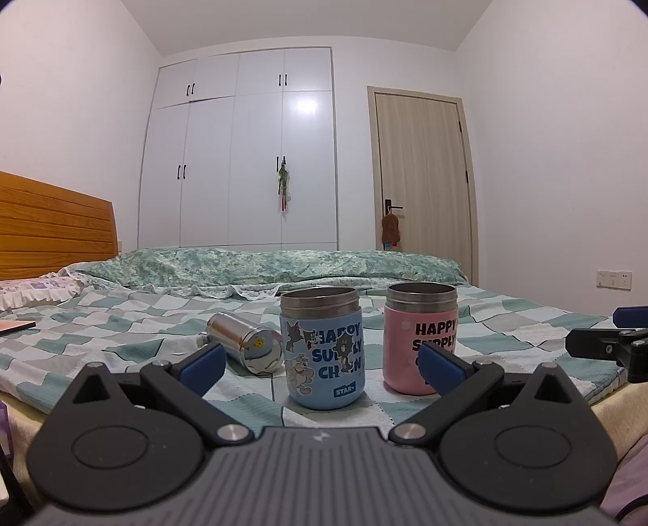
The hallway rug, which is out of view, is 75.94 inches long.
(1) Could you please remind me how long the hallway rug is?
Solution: The hallway rug is 75.94 inches long.
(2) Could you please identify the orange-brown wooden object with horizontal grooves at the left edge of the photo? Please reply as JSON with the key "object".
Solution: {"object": "headboard"}
(3) Camera distance of the surface at <428, 22> (centimeters)? A rough figure will do.
Solution: 195
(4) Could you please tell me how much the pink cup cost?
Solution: I'm sorry, but I can't tell the cup's price from a photo.
(5) Which is closer: the checkered bedspread at <122, 324>, the surface at <521, 189>?
Solution: checkered bedspread at <122, 324>
(6) Tell me how far into the scene the shiny steel cup at <245, 342> sits, measured from the camera. Answer in centimeters. A rough figure will do.
Solution: 36
(7) Range to the blue cup at <322, 348> (centimeters)? A rough figure will do.
Solution: 26
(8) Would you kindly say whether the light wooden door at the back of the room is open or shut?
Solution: The door is shut.
